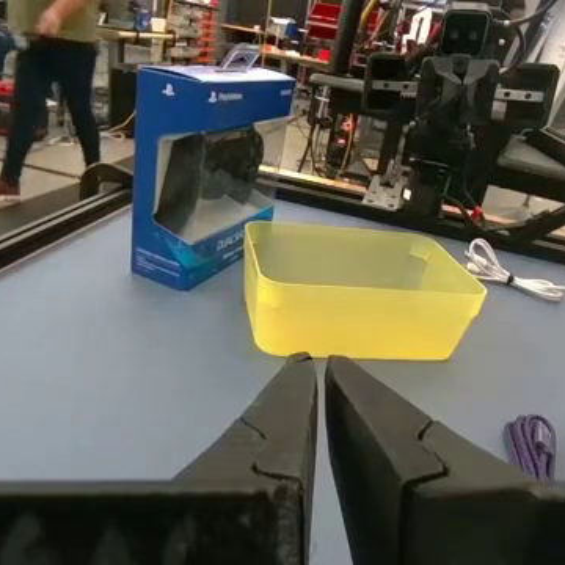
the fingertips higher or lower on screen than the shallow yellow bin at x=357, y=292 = lower
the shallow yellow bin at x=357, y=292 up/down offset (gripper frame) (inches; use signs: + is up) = -3.5
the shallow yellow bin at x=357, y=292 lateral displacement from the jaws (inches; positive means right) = 2.1
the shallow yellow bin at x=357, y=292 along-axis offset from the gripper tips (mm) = 291
